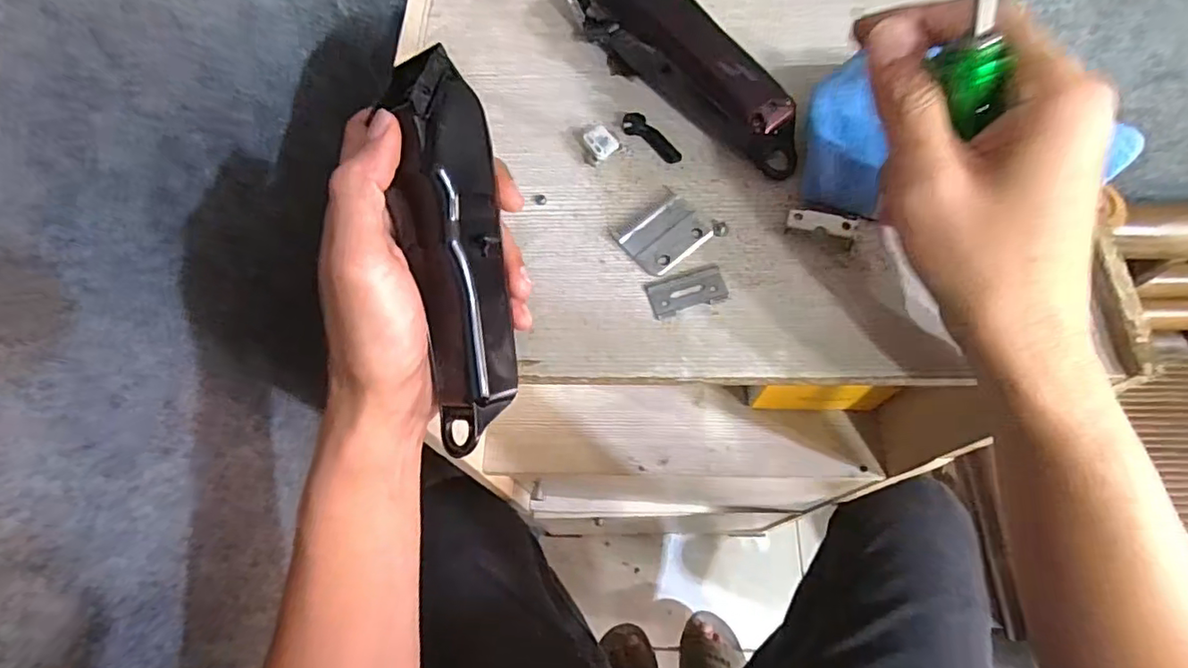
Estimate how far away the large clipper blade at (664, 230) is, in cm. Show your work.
Endpoints: (615, 241), (726, 228)
True span ≈ 6.2 cm
Apparent span = √((726 − 615)² + (241 − 228)²) = 112 px
Focal length ≈ 580 px
Distance = focal length × true span / apparent span = 580 × 6.2 / 112 = 32.1 cm
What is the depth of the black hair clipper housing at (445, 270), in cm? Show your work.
Endpoints: (424, 49), (473, 449)
True span ≈ 17.9 cm
Apparent span = √((473 − 424)² + (449 − 49)²) = 403 px
Distance = focal length × true span / apparent span = 580 × 17.9 / 403 = 25.8 cm
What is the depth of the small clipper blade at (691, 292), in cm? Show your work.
Endpoints: (649, 304), (724, 281)
True span ≈ 4.2 cm
Apparent span = √((724 − 649)² + (304 − 281)²) = 78 px
Distance = focal length × true span / apparent span = 580 × 4.2 / 78 = 31.2 cm
